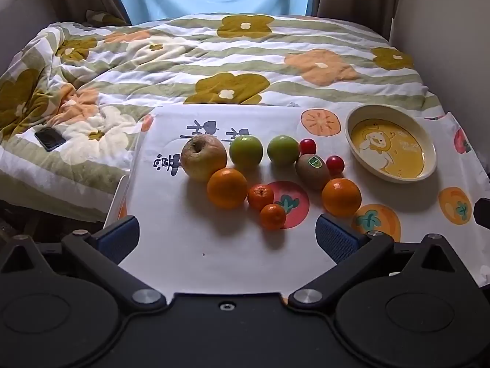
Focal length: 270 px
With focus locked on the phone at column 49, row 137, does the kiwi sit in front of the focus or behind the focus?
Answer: in front of the focus
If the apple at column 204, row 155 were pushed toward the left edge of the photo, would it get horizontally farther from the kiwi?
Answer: yes
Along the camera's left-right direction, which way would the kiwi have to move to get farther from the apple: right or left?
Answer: right
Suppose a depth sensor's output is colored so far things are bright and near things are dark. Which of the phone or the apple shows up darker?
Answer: the apple
